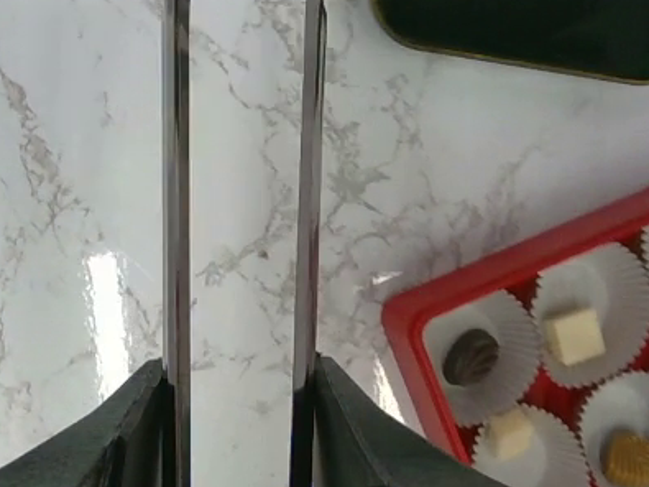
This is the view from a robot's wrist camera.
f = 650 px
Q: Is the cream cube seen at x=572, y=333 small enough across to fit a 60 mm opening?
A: yes
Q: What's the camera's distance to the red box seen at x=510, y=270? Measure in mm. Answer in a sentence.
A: The camera is separated from the red box seen at x=510, y=270 by 329 mm.
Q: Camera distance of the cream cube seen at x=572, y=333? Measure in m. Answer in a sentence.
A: In camera coordinates, the cream cube seen at x=572, y=333 has a depth of 0.36 m.
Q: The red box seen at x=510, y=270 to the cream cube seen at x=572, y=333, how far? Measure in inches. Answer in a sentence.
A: The distance of the red box seen at x=510, y=270 from the cream cube seen at x=572, y=333 is about 3 in.
